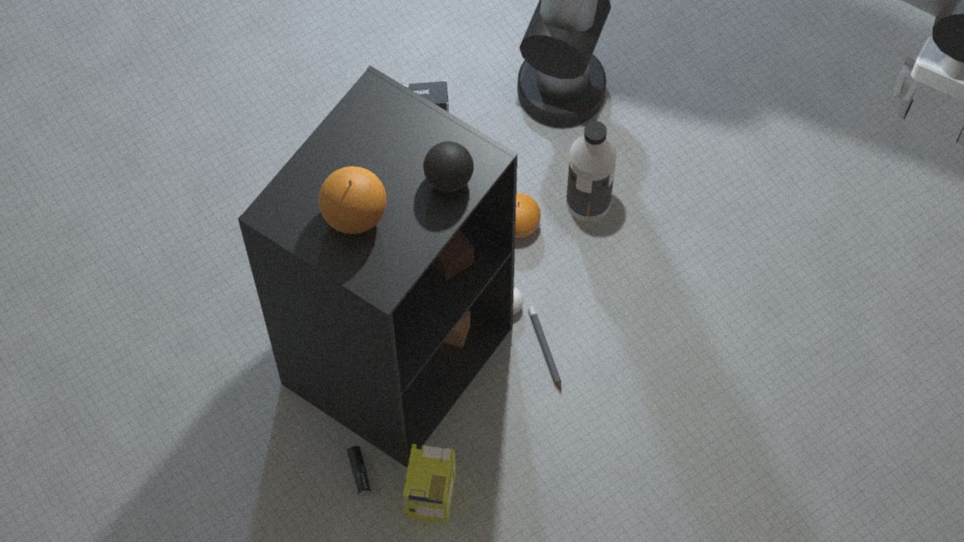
Distance from the bottle seen at <591, 174> to the battery seen at <358, 470> in m? Tell me briefly.
I'd say 0.51 m.
How far back from the lens is the point at <350, 220> in m? Tell me briefly.
The camera is 1.97 m from the point at <350, 220>.
How far does the point at <483, 218> lie from the point of view of this shot in m? Tell me briefly.
The depth is 2.24 m.
